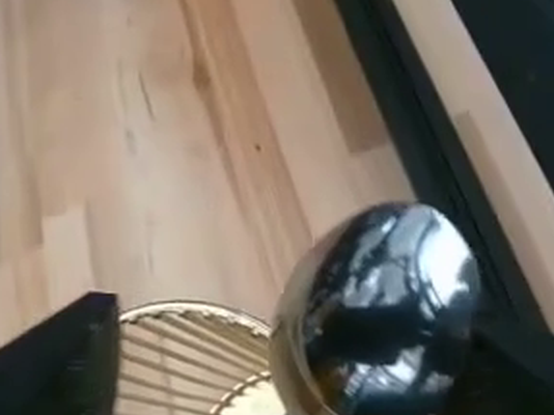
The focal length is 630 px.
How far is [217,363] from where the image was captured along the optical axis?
0.788 feet

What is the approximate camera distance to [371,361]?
0.281 ft

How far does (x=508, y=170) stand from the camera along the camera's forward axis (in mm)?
228

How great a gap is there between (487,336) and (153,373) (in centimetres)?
18.2

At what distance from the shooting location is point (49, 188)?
294mm

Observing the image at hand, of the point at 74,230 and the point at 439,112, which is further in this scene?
the point at 74,230

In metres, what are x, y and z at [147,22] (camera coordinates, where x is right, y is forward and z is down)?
(-0.067, 0.315, -0.095)

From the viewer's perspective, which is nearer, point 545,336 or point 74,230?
point 545,336

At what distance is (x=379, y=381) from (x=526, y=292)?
0.142m

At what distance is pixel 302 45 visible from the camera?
0.930ft

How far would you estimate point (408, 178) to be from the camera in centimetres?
24.3

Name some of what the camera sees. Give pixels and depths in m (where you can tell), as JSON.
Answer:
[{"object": "blue-handled spoon", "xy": [377, 317], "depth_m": 0.085}, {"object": "wire holder", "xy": [182, 375]}]

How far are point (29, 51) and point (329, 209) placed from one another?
0.647 feet

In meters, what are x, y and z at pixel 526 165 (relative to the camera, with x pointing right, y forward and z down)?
(0.087, 0.228, -0.015)

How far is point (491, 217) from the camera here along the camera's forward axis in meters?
0.223

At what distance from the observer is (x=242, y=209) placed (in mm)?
261

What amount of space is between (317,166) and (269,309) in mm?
62

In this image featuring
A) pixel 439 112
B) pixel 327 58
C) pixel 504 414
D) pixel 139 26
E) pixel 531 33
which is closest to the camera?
pixel 504 414
